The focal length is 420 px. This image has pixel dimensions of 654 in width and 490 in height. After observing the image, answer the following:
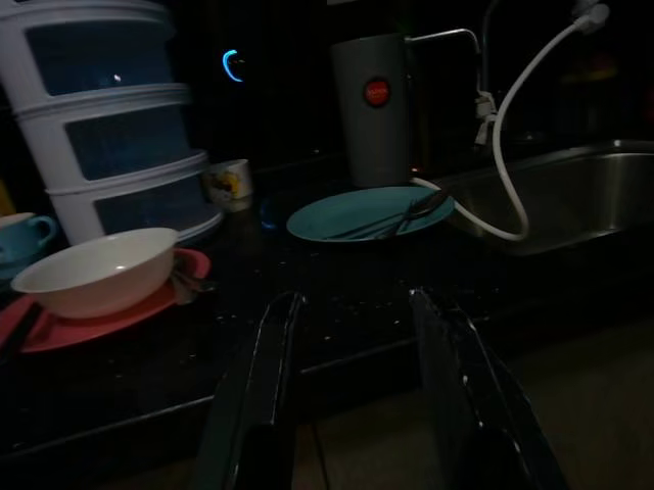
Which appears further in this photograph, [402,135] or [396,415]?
[402,135]

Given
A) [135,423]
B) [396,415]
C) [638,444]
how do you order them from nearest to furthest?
[135,423]
[396,415]
[638,444]

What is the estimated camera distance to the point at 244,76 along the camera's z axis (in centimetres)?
76.0

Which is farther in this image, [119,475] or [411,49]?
[411,49]

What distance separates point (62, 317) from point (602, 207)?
0.92 m

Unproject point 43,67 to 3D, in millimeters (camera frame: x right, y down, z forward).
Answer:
(-350, -214, 503)

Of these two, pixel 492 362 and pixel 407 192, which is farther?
pixel 407 192

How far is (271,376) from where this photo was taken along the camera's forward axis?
7.3cm

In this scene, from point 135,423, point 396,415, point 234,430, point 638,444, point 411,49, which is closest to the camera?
point 234,430

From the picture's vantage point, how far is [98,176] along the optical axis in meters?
0.56

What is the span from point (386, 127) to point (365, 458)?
51.0 cm

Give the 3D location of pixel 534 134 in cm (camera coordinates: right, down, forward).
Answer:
(43.8, -23.1, 87.7)

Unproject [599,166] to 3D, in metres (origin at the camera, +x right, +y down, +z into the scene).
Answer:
(0.533, -0.149, 0.811)

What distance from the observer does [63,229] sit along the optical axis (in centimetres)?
57.6

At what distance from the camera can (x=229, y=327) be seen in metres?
0.36

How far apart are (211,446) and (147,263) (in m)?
0.36

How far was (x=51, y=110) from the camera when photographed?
1.642ft

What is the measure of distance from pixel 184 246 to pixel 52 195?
181 millimetres

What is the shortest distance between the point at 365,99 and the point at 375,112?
0.03 meters

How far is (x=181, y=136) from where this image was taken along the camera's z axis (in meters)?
0.70

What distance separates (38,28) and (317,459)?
0.56 m

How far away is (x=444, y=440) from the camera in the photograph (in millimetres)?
79

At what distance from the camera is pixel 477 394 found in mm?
70
